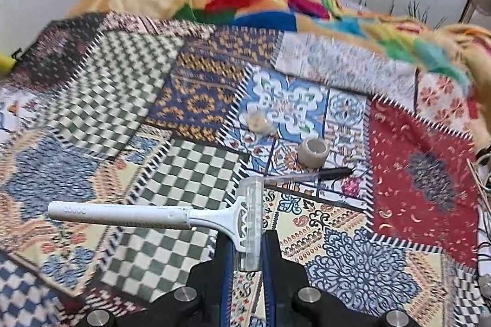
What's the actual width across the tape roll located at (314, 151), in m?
0.038 metres wide.
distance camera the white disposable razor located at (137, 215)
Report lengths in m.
That's 0.119 metres.
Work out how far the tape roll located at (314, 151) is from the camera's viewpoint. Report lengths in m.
The depth is 0.364 metres.
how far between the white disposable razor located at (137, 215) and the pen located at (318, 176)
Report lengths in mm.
265 millimetres
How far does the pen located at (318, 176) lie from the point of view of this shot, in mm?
345 millimetres.
